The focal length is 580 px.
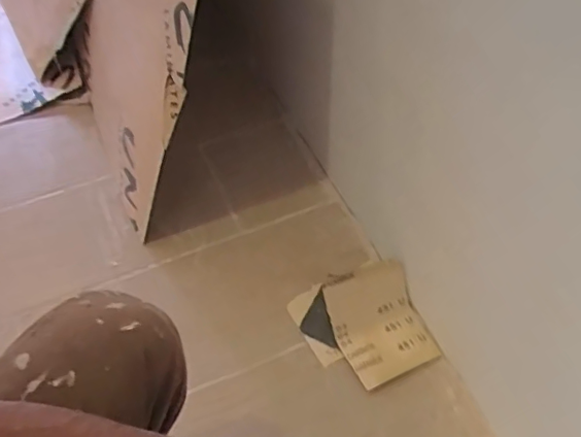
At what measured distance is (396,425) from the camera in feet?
2.20

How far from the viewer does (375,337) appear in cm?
74.9

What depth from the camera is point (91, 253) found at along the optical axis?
2.804 ft

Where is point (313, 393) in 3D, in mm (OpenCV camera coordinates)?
(28, 212, 703)

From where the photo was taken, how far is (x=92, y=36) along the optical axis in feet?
3.14

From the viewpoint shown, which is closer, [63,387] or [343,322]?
[63,387]

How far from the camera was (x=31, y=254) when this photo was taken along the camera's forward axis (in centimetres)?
86.0

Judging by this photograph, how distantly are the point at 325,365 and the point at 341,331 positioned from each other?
0.05 m

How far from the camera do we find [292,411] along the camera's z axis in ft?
2.26

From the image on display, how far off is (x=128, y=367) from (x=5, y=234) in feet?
1.95

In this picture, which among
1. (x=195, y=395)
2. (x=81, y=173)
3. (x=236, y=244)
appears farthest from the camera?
(x=81, y=173)

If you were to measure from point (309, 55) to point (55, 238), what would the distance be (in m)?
0.48

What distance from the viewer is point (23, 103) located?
39.43 inches

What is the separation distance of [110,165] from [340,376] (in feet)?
1.59

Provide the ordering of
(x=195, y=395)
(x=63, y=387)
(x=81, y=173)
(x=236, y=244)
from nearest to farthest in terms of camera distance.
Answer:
(x=63, y=387) < (x=195, y=395) < (x=236, y=244) < (x=81, y=173)

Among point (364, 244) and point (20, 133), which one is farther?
point (20, 133)

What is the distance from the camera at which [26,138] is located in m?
0.97

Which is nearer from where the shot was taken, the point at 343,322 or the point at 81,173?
the point at 343,322

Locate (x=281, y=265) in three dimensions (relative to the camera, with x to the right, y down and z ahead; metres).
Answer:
(-0.013, 0.067, 0.826)

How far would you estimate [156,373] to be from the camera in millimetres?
397

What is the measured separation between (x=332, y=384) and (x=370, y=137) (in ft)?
1.62

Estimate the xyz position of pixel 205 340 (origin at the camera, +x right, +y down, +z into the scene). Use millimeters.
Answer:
(-111, 160, 756)

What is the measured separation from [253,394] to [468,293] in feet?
2.07
